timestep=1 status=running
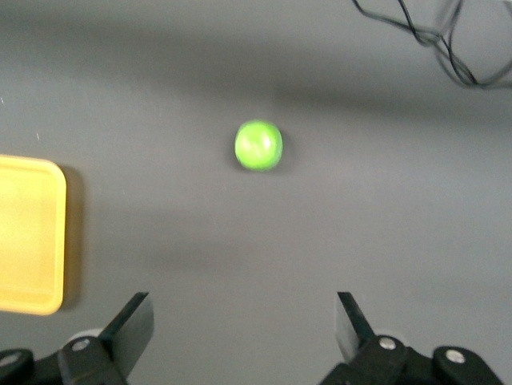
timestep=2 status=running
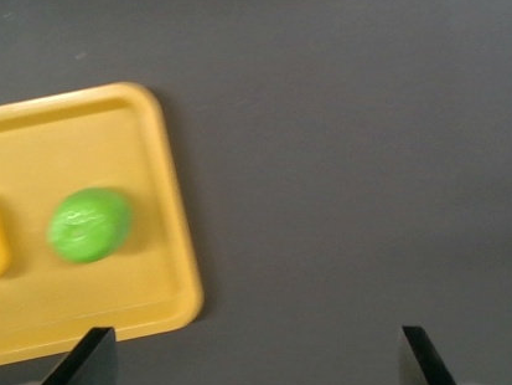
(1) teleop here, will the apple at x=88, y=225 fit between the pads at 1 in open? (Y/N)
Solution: N.
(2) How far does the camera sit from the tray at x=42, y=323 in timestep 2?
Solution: 20.7 in.
